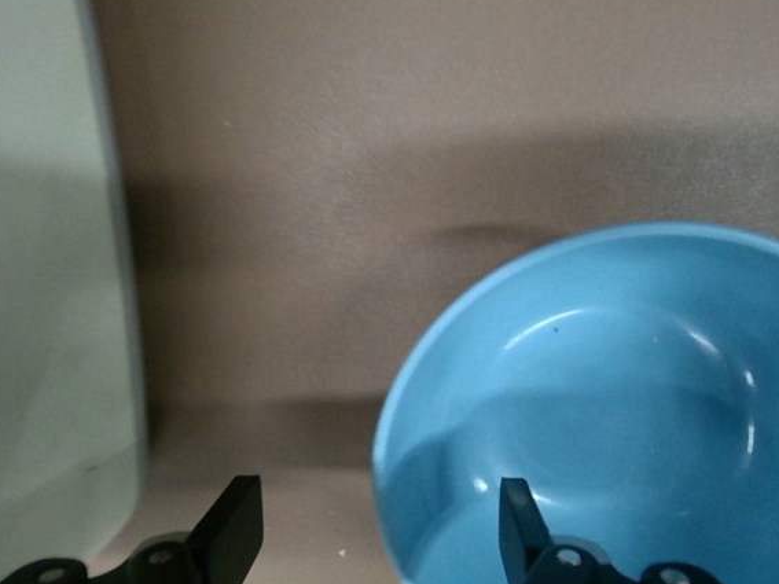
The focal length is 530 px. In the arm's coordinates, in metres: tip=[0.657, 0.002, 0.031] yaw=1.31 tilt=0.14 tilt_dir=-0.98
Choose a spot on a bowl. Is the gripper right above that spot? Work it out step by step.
Bowl: at (650, 370)
Spot straight below the gripper: (393, 466)
Error right in the image: about 0.086 m
Error up in the image: about 0.042 m
Image right, in the arm's axes = (cos(yaw), sin(yaw)) = (cos(1.31), sin(1.31)) = (0.258, 0.966)
Image up, in the arm's axes = (-sin(yaw), cos(yaw)) = (-0.966, 0.258)
Move = error right * image right + error up * image up = 0.086 * (0.258, 0.966) + 0.042 * (-0.966, 0.258) = (-0.018, 0.094) m
Goal = tip + move = (0.657, 0.002) + (-0.018, 0.094) = (0.639, 0.096) m
Distance to move = sqrt((-0.018)^2 + 0.094^2) = 0.096 m
Lined up (within 0.02 m)? 0.096 >= 0.02, so no
